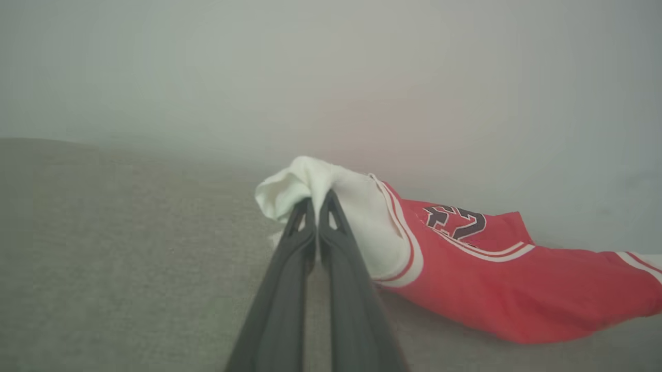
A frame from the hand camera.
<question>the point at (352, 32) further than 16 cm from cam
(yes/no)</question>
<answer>yes</answer>
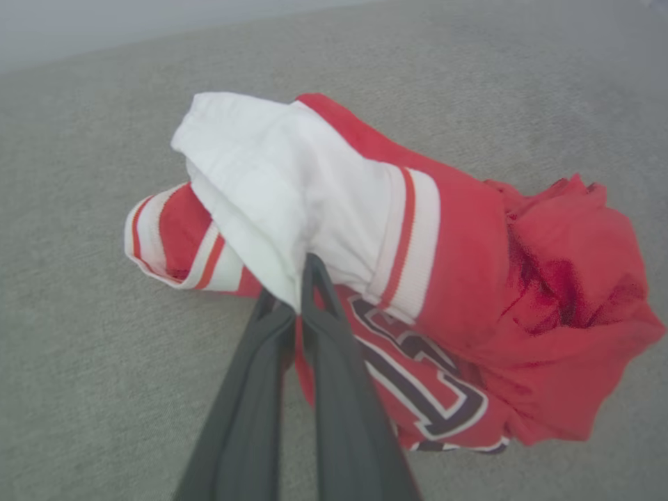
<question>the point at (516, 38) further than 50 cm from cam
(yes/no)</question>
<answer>no</answer>
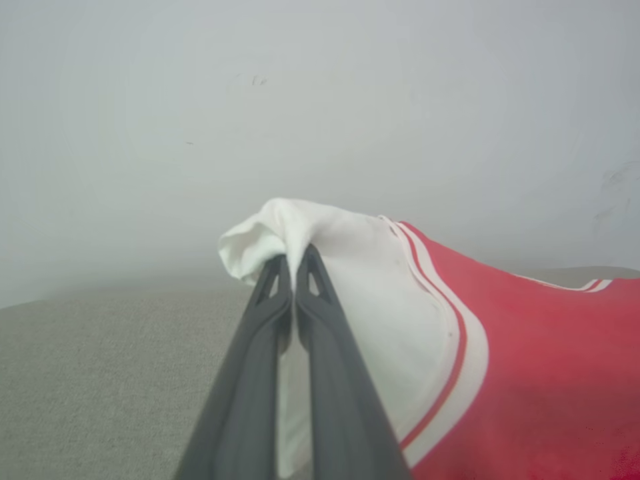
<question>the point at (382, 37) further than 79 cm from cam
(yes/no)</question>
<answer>no</answer>
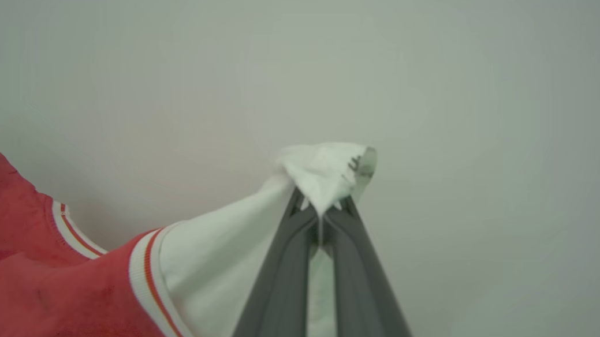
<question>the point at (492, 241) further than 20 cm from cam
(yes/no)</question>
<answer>yes</answer>
